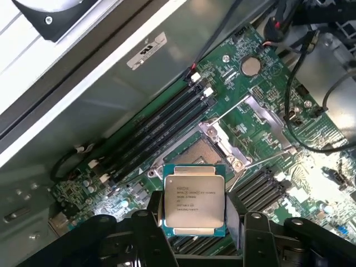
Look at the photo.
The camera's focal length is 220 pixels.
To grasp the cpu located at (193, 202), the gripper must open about 39 mm.
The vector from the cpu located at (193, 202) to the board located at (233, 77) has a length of 160 mm.
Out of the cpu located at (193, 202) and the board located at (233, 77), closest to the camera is the cpu.
